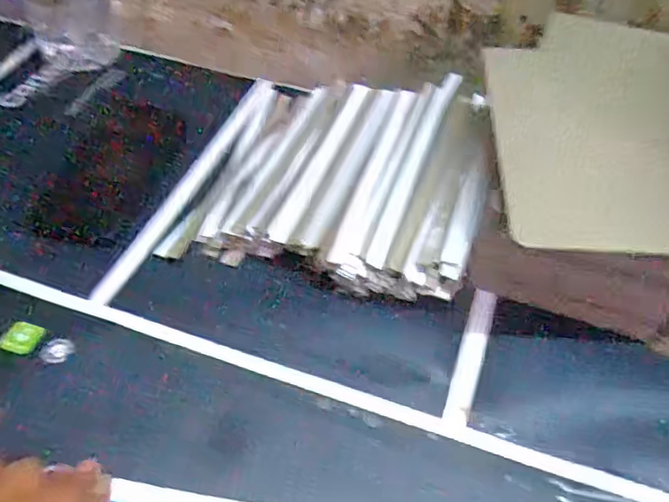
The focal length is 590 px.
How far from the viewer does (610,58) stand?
1.639ft

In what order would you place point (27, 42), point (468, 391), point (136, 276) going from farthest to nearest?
1. point (27, 42)
2. point (136, 276)
3. point (468, 391)

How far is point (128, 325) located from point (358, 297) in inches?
6.96

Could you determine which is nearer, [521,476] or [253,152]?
[521,476]

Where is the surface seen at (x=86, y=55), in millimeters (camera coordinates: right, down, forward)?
(-295, -232, 700)

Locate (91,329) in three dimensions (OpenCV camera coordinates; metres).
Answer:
(-0.181, 0.058, 0.439)

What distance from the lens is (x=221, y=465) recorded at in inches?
15.83

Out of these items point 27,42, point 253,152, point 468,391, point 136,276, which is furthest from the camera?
point 27,42

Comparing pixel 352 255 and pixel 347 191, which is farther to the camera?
pixel 347 191

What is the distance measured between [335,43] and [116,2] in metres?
0.26

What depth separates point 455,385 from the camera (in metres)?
0.42

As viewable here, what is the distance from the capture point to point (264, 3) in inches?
26.10

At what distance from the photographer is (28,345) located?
0.43 meters

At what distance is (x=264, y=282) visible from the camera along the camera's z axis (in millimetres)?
484

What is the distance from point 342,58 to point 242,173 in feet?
0.73

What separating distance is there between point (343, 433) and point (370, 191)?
0.20 meters

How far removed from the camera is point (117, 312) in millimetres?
456

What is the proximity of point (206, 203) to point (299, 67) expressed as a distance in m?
0.26

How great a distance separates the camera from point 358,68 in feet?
2.23

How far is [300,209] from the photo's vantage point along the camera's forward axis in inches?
18.99

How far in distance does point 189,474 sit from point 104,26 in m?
0.54

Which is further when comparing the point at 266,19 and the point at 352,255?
the point at 266,19

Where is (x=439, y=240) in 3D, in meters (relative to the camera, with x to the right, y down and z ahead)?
(0.080, -0.008, 0.445)
